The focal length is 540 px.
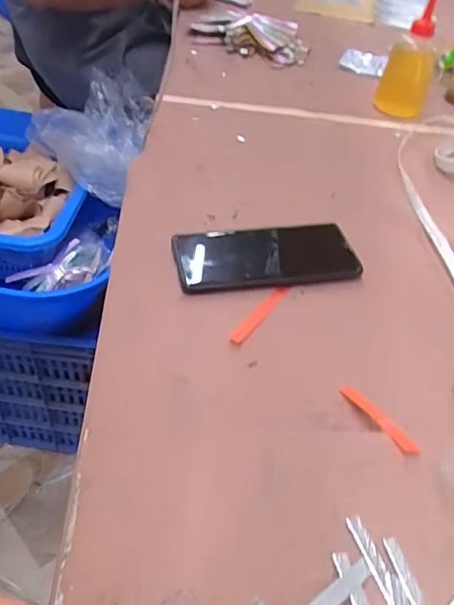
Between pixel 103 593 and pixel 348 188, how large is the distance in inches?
18.17

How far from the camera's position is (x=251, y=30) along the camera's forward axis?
2.678ft

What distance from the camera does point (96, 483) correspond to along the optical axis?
0.31 meters

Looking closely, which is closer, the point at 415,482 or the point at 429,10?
the point at 415,482

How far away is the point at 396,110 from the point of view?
738mm

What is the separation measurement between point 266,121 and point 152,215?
0.23 meters

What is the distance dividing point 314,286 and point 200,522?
243 mm

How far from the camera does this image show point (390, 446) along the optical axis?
340mm

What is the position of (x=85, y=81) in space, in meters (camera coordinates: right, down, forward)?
(-0.257, -0.401, 0.974)

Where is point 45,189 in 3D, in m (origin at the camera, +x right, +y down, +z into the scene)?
(-0.314, -0.195, 0.925)

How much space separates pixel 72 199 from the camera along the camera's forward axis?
0.96 meters

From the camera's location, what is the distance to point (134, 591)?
0.882ft

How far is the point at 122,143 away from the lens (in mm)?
881

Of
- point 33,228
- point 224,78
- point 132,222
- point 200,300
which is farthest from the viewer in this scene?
point 33,228

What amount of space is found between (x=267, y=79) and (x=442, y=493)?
65.1 cm

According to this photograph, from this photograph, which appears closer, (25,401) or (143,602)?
(143,602)

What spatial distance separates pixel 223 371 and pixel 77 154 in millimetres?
635

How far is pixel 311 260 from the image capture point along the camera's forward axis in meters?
0.49

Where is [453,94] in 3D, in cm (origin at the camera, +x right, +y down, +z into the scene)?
(31.0, -28.4, 75.2)

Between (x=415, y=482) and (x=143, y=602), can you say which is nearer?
(x=143, y=602)

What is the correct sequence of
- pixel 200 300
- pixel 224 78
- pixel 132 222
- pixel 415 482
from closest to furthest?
1. pixel 415 482
2. pixel 200 300
3. pixel 132 222
4. pixel 224 78

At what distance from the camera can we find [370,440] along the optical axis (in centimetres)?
34.3

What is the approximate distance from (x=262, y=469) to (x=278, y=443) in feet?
0.07
